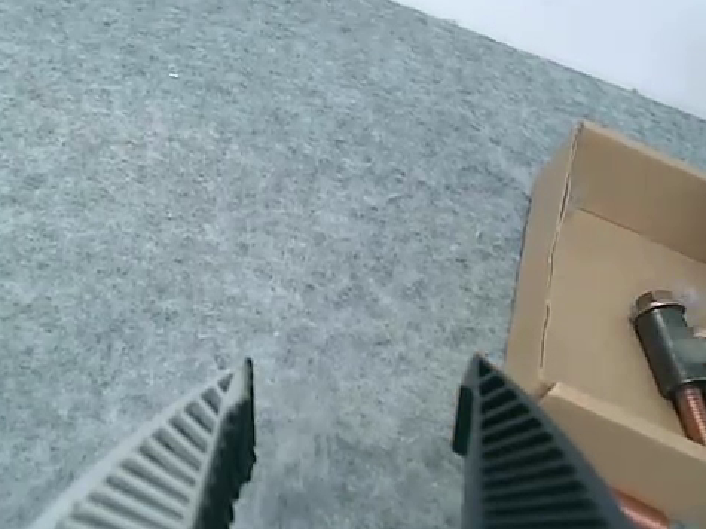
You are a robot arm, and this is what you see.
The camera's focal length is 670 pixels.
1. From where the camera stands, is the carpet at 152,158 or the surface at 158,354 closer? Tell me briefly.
The closer one is the surface at 158,354.
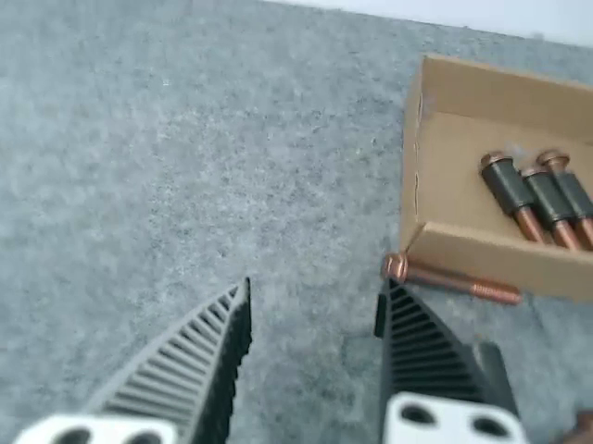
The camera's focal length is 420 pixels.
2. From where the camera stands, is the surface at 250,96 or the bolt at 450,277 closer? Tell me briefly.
The closer one is the bolt at 450,277.
